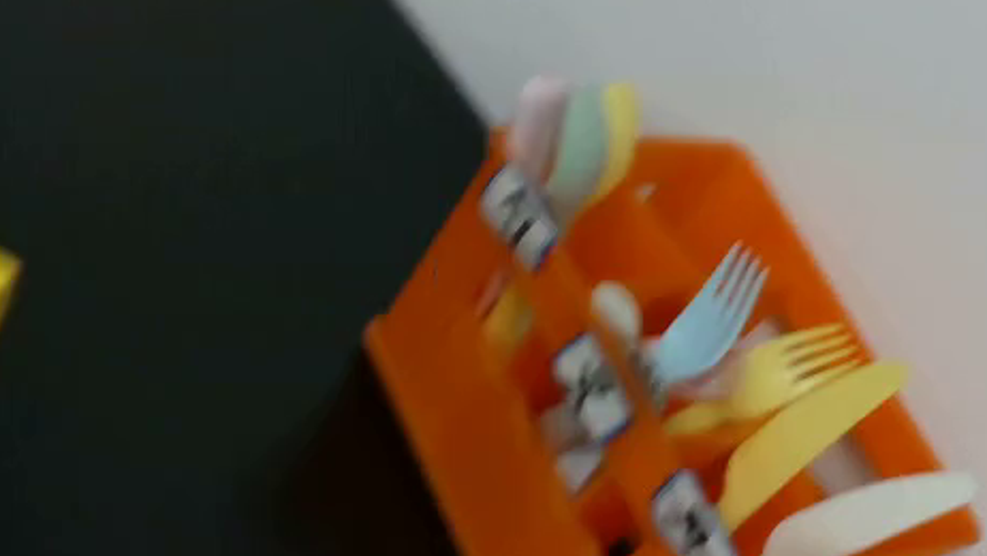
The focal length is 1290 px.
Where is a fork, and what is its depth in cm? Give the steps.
Pixel: (778, 371)
Opposite edges: (746, 356), (772, 410)
Span in the image = sqrt((772 - 746)^2 + (410 - 356)^2) = 60 px
Actual span ≈ 2.3 cm
Depth = focal length * actual span / span in the image = 1290 * 2.3 / 60 = 49.4 cm
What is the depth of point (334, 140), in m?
0.629
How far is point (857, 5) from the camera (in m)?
0.543
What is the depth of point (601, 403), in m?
0.442
